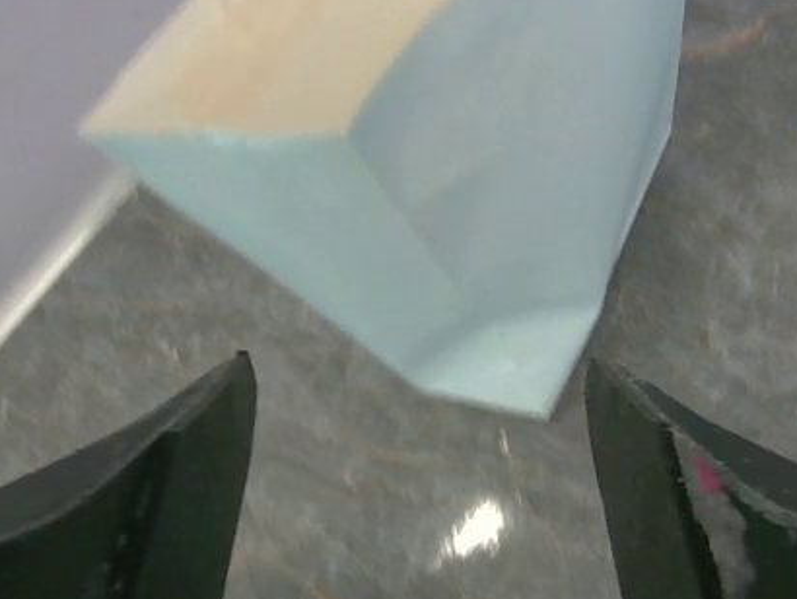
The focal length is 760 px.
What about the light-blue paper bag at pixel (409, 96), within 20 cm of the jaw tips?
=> yes
